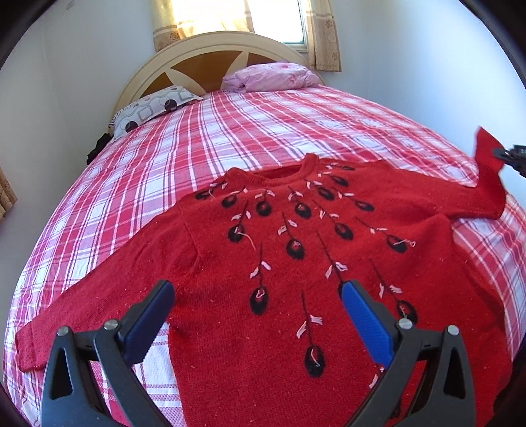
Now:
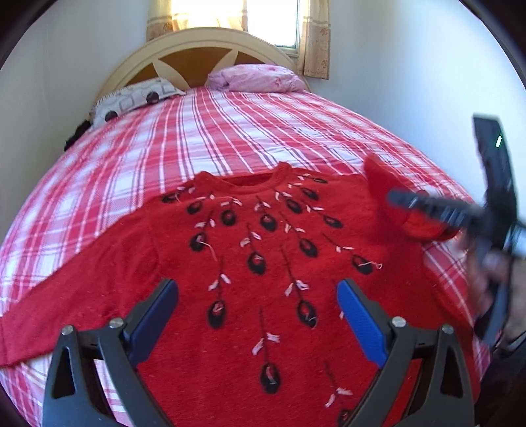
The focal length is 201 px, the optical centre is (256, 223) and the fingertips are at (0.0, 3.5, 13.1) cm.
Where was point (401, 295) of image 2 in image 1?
[436, 272]
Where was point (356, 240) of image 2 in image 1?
[388, 221]
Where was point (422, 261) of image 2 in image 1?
[453, 239]
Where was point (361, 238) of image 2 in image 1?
[392, 219]
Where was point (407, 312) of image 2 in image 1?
[443, 288]
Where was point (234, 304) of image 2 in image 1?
[276, 290]
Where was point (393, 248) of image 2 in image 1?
[424, 227]
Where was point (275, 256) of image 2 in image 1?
[312, 241]
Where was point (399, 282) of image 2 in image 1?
[433, 259]
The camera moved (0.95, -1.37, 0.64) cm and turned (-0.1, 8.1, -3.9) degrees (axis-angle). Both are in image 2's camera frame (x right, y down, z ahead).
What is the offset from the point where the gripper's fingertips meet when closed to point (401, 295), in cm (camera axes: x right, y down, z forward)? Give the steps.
In image 1: (436, 272)
Lens distortion: large, but it mostly cancels out here
With the camera's turn undone = (436, 272) rotated by (0.1, -8.1, 3.9) degrees = (387, 277)
Shift in y = 277 - 295 = -18 px
Pixels from centre = 277 - 223 = 54 px
Depth = (focal length * move down - pixels from centre * move ahead) / shift = (201 * (-1.37) - 54 * 0.64) / (-18) = (-275.37 - 34.56) / (-18) = -309.93 / (-18) = 17.2 cm
Right of the camera: about 16.2 cm
Down from the camera: about 8.1 cm
Offset = (right, down, depth) - fingertips = (16.2, 8.1, 17.2) - (0.0, 3.5, 13.1) = (16.2, 4.6, 4.1) cm
Would closing now pinch that exact spot? no
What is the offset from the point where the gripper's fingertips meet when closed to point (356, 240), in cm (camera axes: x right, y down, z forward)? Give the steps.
In image 1: (388, 221)
Lens distortion: large, but it mostly cancels out here
With the camera's turn undone = (388, 221) rotated by (0.1, -8.1, 3.9) degrees = (350, 228)
Shift in y = 228 - 240 = -12 px
Pixels from centre = 228 - 223 = 5 px
Depth = (focal length * move down - pixels from centre * move ahead) / shift = (201 * (-1.37) - 5 * 0.64) / (-12) = (-275.37 - 3.2) / (-12) = -278.57 / (-12) = 23.2 cm
Right of the camera: about 12.6 cm
Down from the camera: about 2.2 cm
Offset = (right, down, depth) - fingertips = (12.6, 2.2, 23.2) - (0.0, 3.5, 13.1) = (12.6, -1.3, 10.1) cm
Would closing now pinch that exact spot? no
